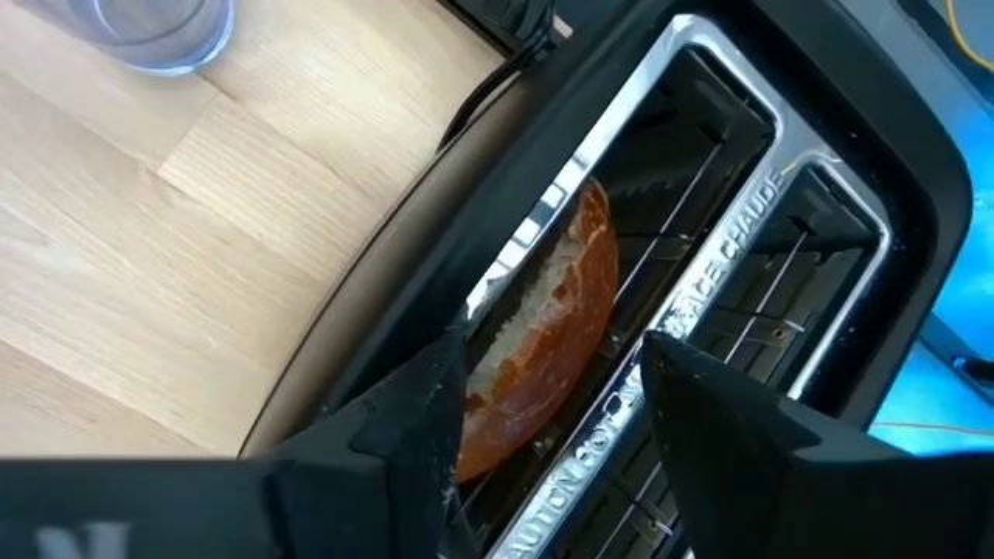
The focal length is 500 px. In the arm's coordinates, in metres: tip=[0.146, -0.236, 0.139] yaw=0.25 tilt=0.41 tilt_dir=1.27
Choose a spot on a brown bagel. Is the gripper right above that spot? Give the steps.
Brown bagel: at (513, 402)
Spot straight below the gripper: (453, 311)
Offset right in the image ≈ -0.006 m, after correcting for the viewing angle (in raw pixels, the point is right of the landing spot)
Offset up in the image ≈ -0.009 m
Image right, in the arm's axes = (cos(yaw), sin(yaw)) = (cos(0.25), sin(0.25)) = (0.969, 0.247)
Image up, in the arm's axes = (-sin(yaw), cos(yaw)) = (-0.247, 0.969)
Move = offset right * image right + offset up * image up = -0.006 * (0.969, 0.247) + (-0.009) * (-0.247, 0.969) = (-0.004, -0.010) m
New position = tip + move = (0.146, -0.236) + (-0.004, -0.010) = (0.142, -0.246) m
Distance to move = sqrt((-0.004)^2 + (-0.010)^2) = 0.011 m
Lined up (within 0.02 m)? 0.011 < 0.02, so yes
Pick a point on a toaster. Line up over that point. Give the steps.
Toaster: at (754, 132)
Spot straight below the gripper: (453, 311)
Offset right in the image ≈ 0.062 m
Offset up in the image ≈ 0.057 m
Image right, in the arm's axes = (cos(yaw), sin(yaw)) = (cos(0.25), sin(0.25)) = (0.969, 0.247)
Image up, in the arm's axes = (-sin(yaw), cos(yaw)) = (-0.247, 0.969)
Move = offset right * image right + offset up * image up = 0.062 * (0.969, 0.247) + 0.057 * (-0.247, 0.969) = (0.046, 0.071) m
New position = tip + move = (0.146, -0.236) + (0.046, 0.071) = (0.192, -0.165) m
Distance to move = sqrt(0.046^2 + 0.071^2) = 0.085 m
Lined up already (within 0.02 m)? 0.085 >= 0.02, so no
